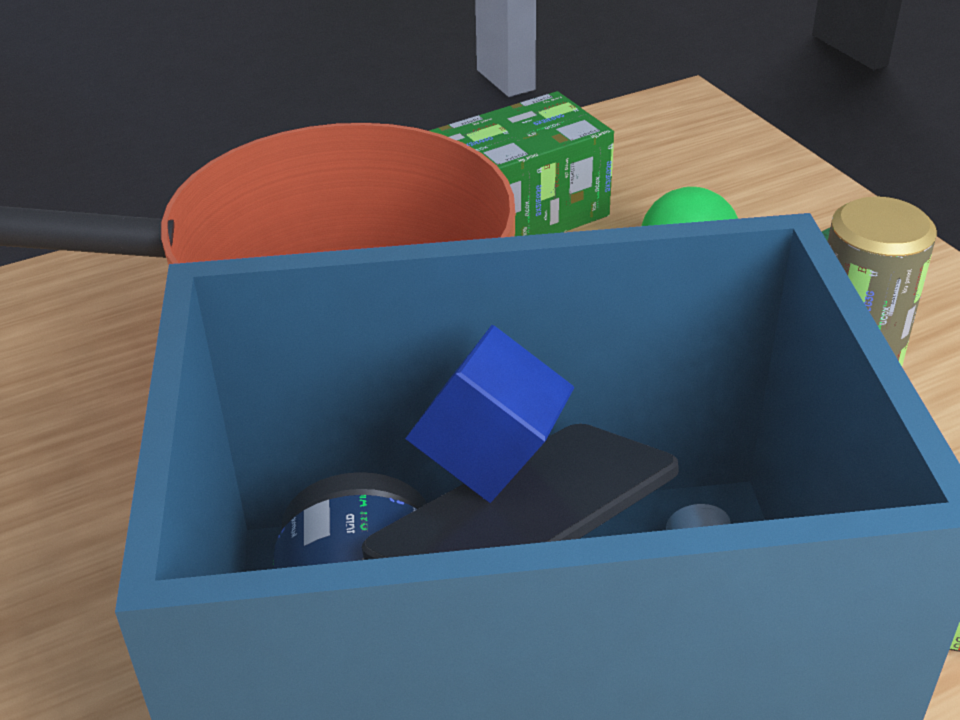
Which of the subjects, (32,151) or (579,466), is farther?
(32,151)

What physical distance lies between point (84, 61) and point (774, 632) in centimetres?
260.1

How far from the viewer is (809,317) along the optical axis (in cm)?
54.8

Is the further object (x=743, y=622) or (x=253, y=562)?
(x=253, y=562)

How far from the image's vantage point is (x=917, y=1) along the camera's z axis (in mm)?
2867

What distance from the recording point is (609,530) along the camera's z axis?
2.098 feet

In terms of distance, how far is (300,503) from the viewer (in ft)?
1.859

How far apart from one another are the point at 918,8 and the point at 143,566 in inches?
111.55

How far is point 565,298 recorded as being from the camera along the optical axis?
1.869 ft

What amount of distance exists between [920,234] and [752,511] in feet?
0.555

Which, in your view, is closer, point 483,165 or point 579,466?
point 579,466

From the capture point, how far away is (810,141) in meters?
2.366

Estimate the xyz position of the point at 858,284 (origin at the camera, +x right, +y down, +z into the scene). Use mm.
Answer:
(198, -39, 627)

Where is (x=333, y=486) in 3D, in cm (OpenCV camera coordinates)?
(-6.9, 5.9, 56.3)

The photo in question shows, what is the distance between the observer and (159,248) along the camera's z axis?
674 millimetres

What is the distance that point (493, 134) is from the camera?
2.734 ft

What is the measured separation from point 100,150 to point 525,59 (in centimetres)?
88.3
